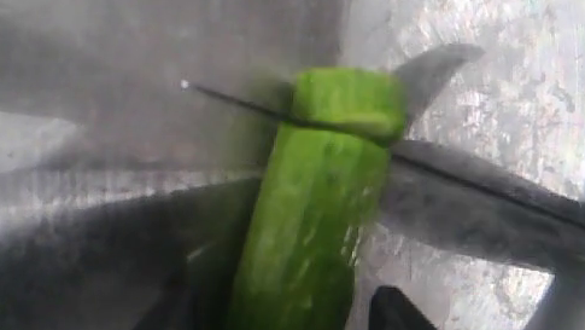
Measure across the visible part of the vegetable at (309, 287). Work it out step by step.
Real size ~ 2.1 cm
Edges: (238, 267), (351, 299)
Size in pixels = sqrt((351 - 238)**2 + (299 - 267)**2) = 117 px
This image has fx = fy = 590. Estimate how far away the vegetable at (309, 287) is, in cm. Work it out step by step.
Depth = focal length * real size / size in pixels = 590 * 2.1 / 117 = 10.6 cm
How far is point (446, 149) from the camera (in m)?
0.145
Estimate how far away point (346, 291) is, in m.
0.108
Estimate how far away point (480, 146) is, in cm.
15.1
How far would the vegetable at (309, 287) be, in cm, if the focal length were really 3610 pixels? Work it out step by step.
Depth = focal length * real size / size in pixels = 3610 * 2.1 / 117 = 64.8 cm
